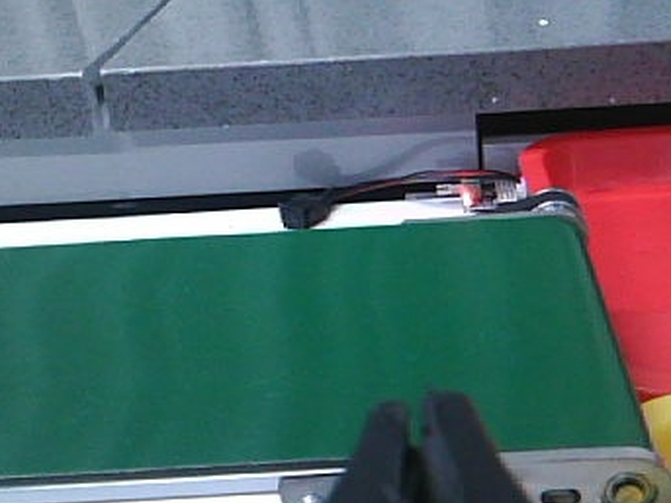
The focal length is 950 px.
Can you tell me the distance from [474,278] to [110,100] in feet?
0.95

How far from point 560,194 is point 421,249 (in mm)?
72

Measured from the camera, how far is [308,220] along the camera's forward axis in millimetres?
564

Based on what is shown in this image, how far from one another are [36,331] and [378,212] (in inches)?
9.89

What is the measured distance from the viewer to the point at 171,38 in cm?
60.4

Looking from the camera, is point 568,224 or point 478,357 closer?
point 478,357

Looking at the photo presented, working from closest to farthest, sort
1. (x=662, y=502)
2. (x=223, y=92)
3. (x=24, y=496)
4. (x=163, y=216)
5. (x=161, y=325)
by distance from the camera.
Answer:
(x=662, y=502)
(x=24, y=496)
(x=161, y=325)
(x=223, y=92)
(x=163, y=216)

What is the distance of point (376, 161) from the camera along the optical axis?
0.58 metres

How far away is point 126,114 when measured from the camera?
0.56 meters

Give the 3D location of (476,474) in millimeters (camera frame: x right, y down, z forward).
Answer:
(14, 22, 93)

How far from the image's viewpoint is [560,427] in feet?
0.92

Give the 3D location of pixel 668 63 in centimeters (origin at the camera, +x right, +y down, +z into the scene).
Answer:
(18.2, -10.3, 50.9)

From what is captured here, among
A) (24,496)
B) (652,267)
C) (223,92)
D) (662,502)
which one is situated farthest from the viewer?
(223,92)

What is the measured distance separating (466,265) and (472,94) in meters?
0.19

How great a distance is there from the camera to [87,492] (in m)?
0.29

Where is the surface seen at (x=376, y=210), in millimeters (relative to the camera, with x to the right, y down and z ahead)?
(25, -25, 572)

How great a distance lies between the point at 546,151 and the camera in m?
0.54

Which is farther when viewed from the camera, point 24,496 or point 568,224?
point 568,224

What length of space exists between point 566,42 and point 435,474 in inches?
18.16

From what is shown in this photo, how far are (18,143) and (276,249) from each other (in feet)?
0.86

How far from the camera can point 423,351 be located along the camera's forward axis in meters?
0.32

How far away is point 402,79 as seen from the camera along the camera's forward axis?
1.753 feet

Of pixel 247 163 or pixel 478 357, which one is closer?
pixel 478 357
